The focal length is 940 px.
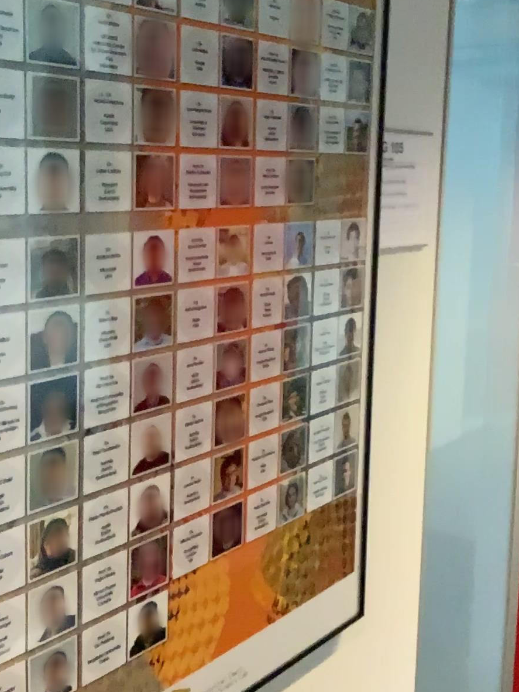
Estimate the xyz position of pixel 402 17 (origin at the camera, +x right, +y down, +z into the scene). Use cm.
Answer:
(25, -57, 159)

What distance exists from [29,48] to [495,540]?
71.1 inches

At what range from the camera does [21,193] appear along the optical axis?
101cm

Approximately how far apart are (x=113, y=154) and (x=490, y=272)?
117 centimetres

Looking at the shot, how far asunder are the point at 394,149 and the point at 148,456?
2.37 feet

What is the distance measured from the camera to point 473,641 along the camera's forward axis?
7.75 feet

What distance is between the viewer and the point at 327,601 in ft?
5.39

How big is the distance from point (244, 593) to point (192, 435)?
0.30 m

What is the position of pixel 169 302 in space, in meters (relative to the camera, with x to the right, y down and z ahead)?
(-0.11, -0.06, 1.21)

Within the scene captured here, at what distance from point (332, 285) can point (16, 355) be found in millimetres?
608

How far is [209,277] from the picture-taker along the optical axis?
4.14ft

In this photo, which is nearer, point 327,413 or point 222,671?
point 222,671

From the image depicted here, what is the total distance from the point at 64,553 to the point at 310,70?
0.75 metres

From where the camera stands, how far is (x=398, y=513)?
1.83 metres

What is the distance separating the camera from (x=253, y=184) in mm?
1303

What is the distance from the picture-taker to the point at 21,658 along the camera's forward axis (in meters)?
1.11

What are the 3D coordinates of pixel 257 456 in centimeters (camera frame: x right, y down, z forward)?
(0, 16, 141)

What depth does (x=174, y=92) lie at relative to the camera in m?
1.16

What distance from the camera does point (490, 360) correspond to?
7.01 feet
